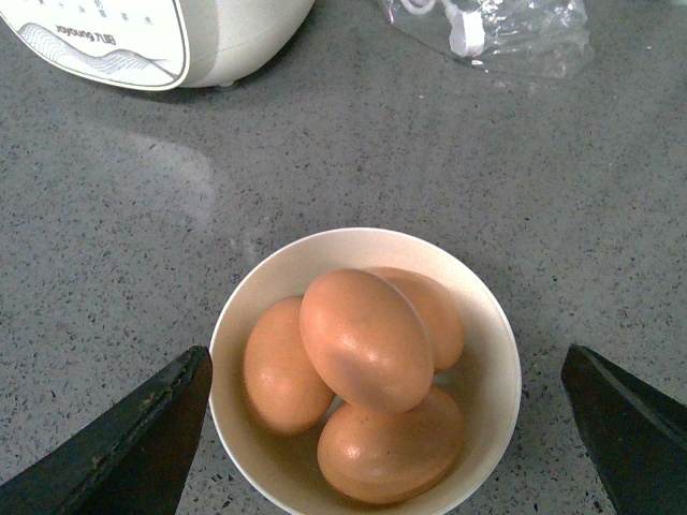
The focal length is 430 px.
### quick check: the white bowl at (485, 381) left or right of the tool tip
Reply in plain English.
The white bowl at (485, 381) is positioned to the gripper's right.

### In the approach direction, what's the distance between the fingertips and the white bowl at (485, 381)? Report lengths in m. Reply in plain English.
The approach-axis offset between the TCP and the white bowl at (485, 381) is 0.047 m.

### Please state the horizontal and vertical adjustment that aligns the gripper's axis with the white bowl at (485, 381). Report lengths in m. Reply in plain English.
To center the white bowl at (485, 381) on the tool axis, the gripper moves 0.048 m to the right and 0.055 m down.

